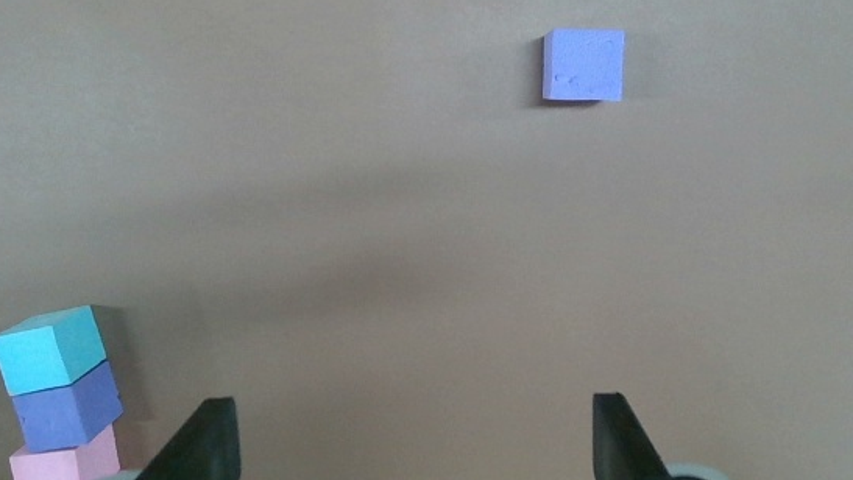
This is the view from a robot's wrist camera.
Question: If I put my fingers on the right side of the small matte light blue cube at (584, 60), from the camera's view, are they between the small matte light blue cube at (584, 60) and the pink block at (50, 477)?
[A] yes
[B] no
Answer: [B] no

Question: Where would you grab the purple cube at (67, 415), its right or left side, to pull it out toward the nearest side edge of the image?
[A] right
[B] left
Answer: [B] left

Question: Drawing a vertical line through the small matte light blue cube at (584, 60), how many of the pink block at (50, 477) and the small matte light blue cube at (584, 60) lie strictly to its left in the picture: one or none?
[A] one
[B] none
Answer: [A] one

Question: Someone facing the camera is told to glance toward the purple cube at (67, 415). With 12 o'clock straight ahead, should they glance nearer 9 o'clock or 3 o'clock?
[A] 3 o'clock
[B] 9 o'clock
Answer: [A] 3 o'clock

Question: If every pixel's y were replaced by height minus y, which side would the light blue block at (42, 352) land on, left or right?
[A] left
[B] right
Answer: [A] left

Question: Trimming the picture strip by strip from its bottom, does the pink block at (50, 477) survive longer than the light blue block at (42, 352)?
[A] no
[B] yes
Answer: [A] no

